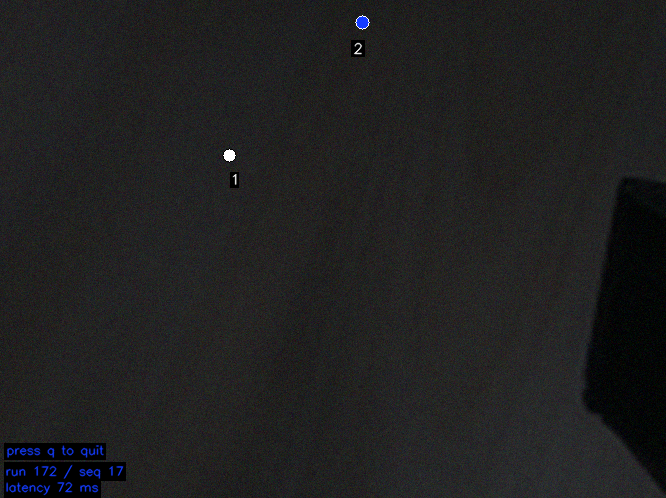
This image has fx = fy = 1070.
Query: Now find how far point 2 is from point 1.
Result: ~0.041 m
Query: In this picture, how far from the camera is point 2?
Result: Point 2 sits about 0.200 m away.
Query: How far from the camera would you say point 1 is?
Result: Somewhere near 0.178 m.
